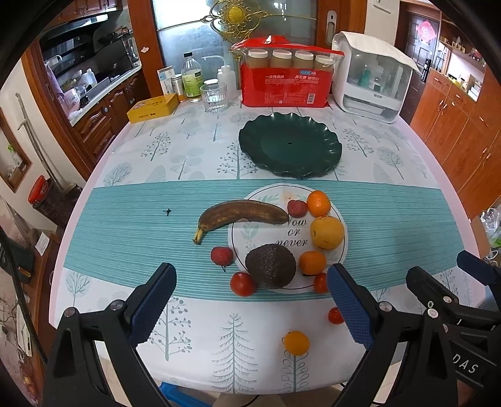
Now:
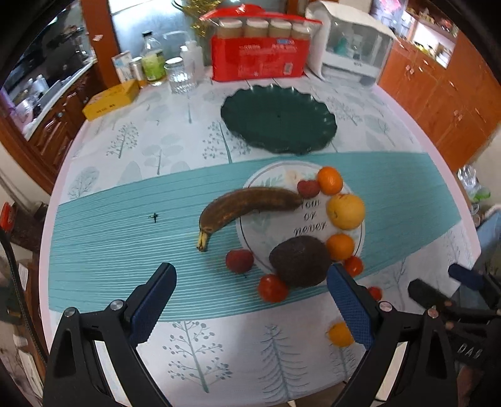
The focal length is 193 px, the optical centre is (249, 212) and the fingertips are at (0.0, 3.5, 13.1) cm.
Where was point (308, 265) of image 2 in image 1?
[275, 271]
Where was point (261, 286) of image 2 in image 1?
[233, 280]
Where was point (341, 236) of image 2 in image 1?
[316, 254]
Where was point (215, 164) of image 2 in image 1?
[225, 178]
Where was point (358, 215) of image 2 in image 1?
[335, 237]
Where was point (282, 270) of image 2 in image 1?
[253, 270]
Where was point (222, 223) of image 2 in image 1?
[216, 224]
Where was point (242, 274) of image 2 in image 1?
[222, 268]
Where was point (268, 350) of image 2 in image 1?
[227, 337]
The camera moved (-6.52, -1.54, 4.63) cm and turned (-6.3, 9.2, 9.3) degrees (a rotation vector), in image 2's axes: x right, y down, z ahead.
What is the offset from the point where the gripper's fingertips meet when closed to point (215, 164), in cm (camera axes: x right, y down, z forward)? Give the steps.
In image 1: (225, 178)
Lens distortion: small
With the camera's turn undone = (225, 178) rotated by (6.3, -9.2, -9.3) degrees = (184, 161)
Parallax in x = 184 - 215 = -31 px
Pixels from centre = 184 - 249 = -65 px
Depth = (focal length · move right - pixels from centre · move ahead) / parallax = (193 · (-6.52) - (-65) · 4.63) / (-31) = (-1258.36 - (-300.95)) / (-31) = -957.41 / (-31) = 30.9 cm
Right of the camera ≈ -5.6 cm
Down from the camera ≈ -7.9 cm
Offset = (right, down, depth) - fingertips = (-5.6, -7.9, 30.9) - (0.0, 3.5, 13.1) = (-5.6, -11.4, 17.8) cm
Would closing now pinch that exact spot? no
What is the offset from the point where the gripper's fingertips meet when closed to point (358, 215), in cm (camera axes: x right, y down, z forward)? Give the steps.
In image 1: (335, 237)
Lens distortion: too large to triangulate
Depth ≈ 22.9 cm
Right of the camera ≈ 14.7 cm
Down from the camera ≈ 0.4 cm
Offset = (right, down, depth) - fingertips = (14.7, 0.4, 22.9) - (0.0, 3.5, 13.1) = (14.7, -3.1, 9.8) cm
Would closing now pinch that exact spot? no
